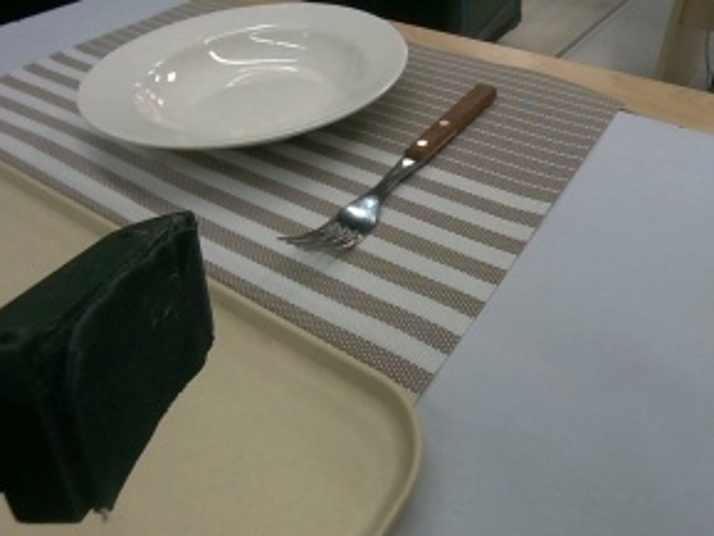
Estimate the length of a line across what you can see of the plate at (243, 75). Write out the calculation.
Real size ≈ 20.8 cm
Opposite edges: (77, 98), (405, 54)
Size in pixels = sqrt((405 - 77)^2 + (98 - 54)^2) = 331 px
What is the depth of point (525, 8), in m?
2.45
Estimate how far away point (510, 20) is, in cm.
212.9
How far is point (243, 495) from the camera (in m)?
0.18
